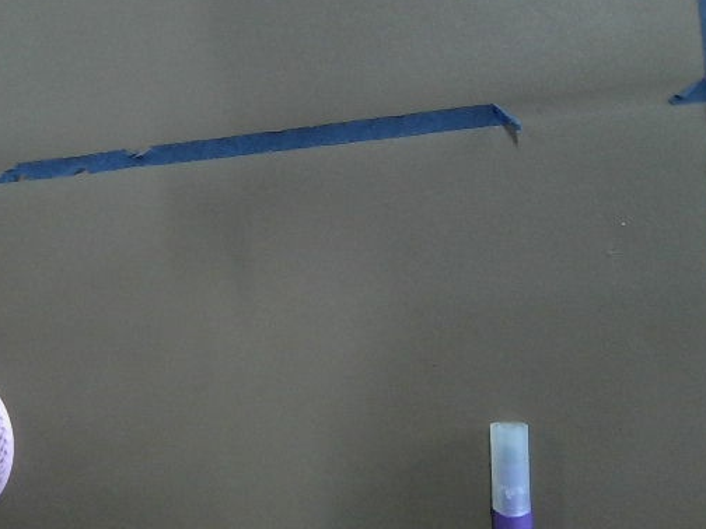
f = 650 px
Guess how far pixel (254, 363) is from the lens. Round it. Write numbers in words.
thirty-one centimetres

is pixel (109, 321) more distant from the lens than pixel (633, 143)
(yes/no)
yes

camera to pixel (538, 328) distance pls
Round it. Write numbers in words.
twenty-eight centimetres

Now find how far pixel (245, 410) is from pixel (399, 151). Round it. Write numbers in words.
fourteen centimetres

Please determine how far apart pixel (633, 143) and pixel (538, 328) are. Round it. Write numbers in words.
nine centimetres

